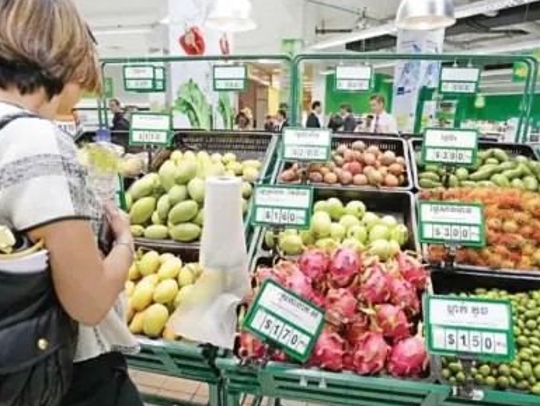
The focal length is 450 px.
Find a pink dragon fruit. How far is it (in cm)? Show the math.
Position in the image: (407, 357)
Opposite edges: (392, 374), (424, 340)
Span in the image = √((424 - 392)² + (374 - 340)²) = 47 px
Physical span ≈ 11.3 cm
Depth = focal length · physical span / span in the image = 450 · 11.3 / 47 = 108.2 cm
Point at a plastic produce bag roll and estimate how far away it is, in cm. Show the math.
Position in the image: (218, 270)
Opposite edges: (206, 342), (230, 177)
Span in the image = √((230 - 206)² + (342 - 177)²) = 167 px
Physical span ≈ 42.0 cm
Depth = focal length · physical span / span in the image = 450 · 42.0 / 167 = 113.2 cm
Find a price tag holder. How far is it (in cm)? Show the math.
Position in the image: (469, 328)
Opposite edges: (425, 318), (514, 337)
Span in the image = √((514 - 425)² + (337 - 318)²) = 91 px
Physical span ≈ 20.2 cm
Depth = focal length · physical span / span in the image = 450 · 20.2 / 91 = 99.9 cm
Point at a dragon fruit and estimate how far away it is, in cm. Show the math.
Position in the image: (370, 354)
Opposite edges: (362, 374), (379, 333)
Span in the image = √((379 - 362)² + (374 - 333)²) = 44 px
Physical span ≈ 10.6 cm
Depth = focal length · physical span / span in the image = 450 · 10.6 / 44 = 108.4 cm
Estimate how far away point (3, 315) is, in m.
0.738
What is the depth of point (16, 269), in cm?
70.9
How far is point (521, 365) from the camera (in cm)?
105.3
